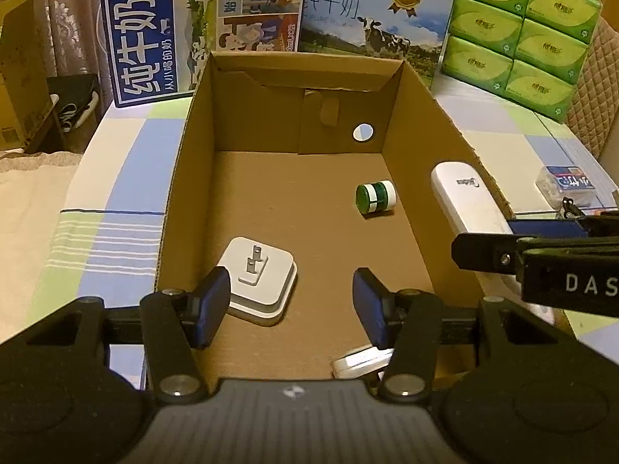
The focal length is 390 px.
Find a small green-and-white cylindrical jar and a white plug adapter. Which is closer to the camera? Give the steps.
Small green-and-white cylindrical jar: pixel (375, 196), depth ≈ 37.6 cm
White plug adapter: pixel (261, 285), depth ≈ 28.6 cm
Compare the depths: 28.6 < 37.6
Answer: white plug adapter
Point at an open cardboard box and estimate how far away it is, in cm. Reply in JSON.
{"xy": [302, 184], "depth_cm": 41.9}
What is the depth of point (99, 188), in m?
0.391
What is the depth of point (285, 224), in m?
0.375
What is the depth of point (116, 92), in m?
0.490
